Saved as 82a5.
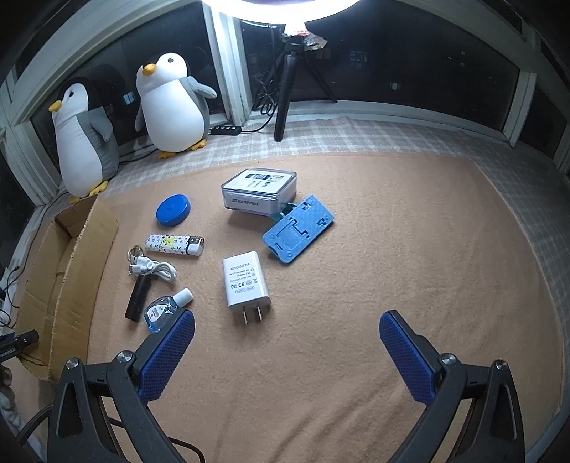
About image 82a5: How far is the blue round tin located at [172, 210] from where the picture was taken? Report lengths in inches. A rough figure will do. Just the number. 10
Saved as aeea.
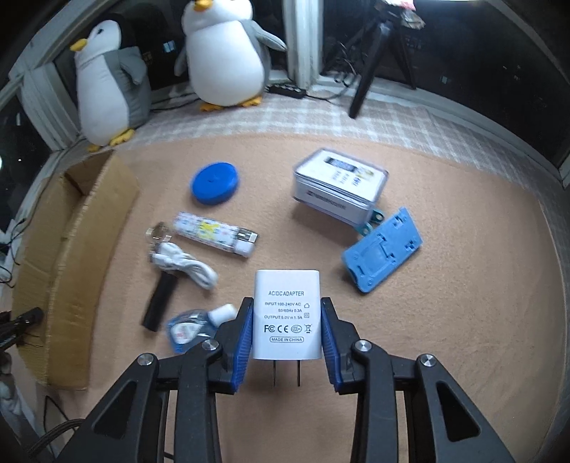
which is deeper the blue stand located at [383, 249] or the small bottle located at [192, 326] blue stand
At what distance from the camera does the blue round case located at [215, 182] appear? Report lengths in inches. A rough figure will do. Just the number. 8
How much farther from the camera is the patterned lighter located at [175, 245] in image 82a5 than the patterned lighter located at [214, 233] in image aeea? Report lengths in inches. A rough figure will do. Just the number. 2
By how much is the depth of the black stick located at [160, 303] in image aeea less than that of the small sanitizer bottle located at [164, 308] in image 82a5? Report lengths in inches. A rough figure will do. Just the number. 1
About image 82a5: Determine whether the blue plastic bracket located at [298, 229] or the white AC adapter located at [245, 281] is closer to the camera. white AC adapter
